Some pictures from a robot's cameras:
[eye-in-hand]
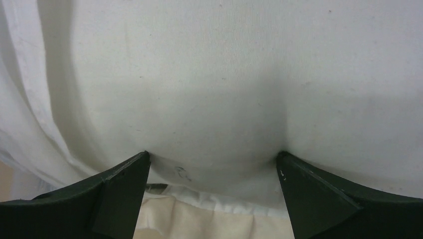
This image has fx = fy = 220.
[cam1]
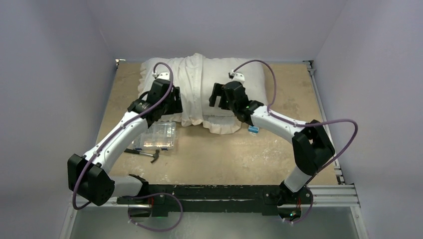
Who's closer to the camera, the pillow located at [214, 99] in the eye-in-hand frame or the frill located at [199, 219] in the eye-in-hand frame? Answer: the pillow
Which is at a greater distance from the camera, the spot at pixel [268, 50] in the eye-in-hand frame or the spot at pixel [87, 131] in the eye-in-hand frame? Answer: the spot at pixel [87, 131] in the eye-in-hand frame
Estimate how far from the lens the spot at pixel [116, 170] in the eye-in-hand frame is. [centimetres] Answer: 11cm
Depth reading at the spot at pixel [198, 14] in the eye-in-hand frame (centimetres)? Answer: 10cm
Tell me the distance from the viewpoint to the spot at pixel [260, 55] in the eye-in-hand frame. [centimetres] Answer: 11cm
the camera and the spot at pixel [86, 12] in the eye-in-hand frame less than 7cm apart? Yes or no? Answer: no
